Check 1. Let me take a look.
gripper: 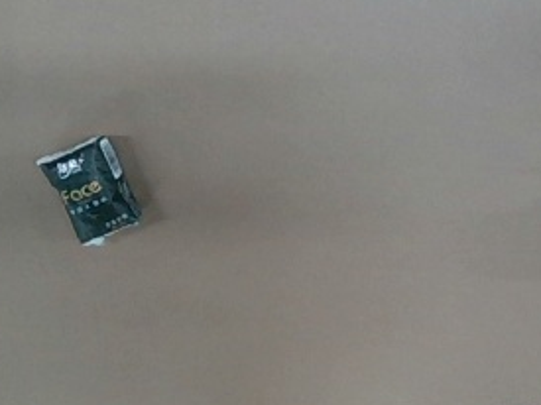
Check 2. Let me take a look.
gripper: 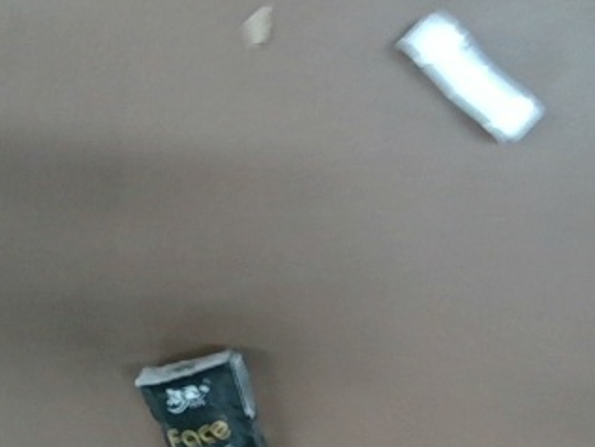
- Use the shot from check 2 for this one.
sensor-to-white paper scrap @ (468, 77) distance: 33.6cm.
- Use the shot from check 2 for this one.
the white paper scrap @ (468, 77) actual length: 7.3cm.
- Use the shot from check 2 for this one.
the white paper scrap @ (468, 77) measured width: 2.5cm.
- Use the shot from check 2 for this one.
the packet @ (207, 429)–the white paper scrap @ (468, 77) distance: 20.9cm.
